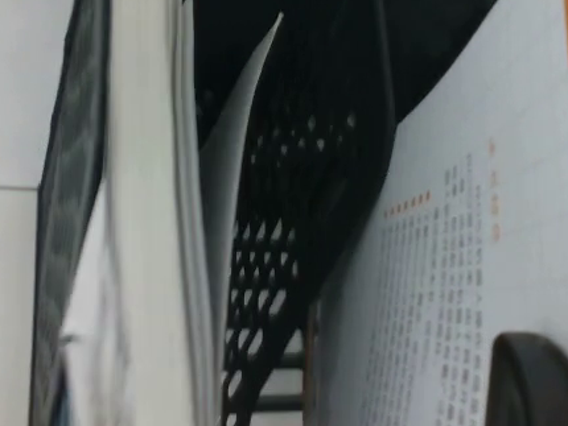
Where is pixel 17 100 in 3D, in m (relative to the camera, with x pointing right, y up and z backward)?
(-0.166, 0.070, -0.494)

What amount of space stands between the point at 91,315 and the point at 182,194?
1.50 inches

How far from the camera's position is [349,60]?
0.268 metres

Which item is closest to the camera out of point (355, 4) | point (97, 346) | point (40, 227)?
point (97, 346)

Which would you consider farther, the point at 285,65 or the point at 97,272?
the point at 285,65

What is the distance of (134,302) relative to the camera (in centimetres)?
18.9

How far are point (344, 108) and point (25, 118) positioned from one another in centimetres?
28.5

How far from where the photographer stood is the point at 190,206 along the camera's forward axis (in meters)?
0.204

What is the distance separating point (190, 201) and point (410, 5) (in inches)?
5.87

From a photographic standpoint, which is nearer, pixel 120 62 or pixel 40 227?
pixel 120 62

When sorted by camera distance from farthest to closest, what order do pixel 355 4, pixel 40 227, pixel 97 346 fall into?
pixel 40 227 > pixel 355 4 > pixel 97 346

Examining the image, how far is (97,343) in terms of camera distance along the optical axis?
0.185 metres

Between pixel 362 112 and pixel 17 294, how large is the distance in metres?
0.289

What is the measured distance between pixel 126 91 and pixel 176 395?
0.080 meters

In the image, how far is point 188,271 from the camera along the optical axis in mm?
198

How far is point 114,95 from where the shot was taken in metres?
0.207

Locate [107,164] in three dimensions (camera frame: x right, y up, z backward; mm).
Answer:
(-45, 13, -202)

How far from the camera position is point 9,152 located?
0.483 metres

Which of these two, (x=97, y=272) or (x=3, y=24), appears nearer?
(x=97, y=272)

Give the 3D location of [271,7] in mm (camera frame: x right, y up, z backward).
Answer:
(-5, 80, -305)

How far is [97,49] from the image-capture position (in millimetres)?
213

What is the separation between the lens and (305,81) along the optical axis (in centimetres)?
30.0

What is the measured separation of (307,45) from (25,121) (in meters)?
0.255
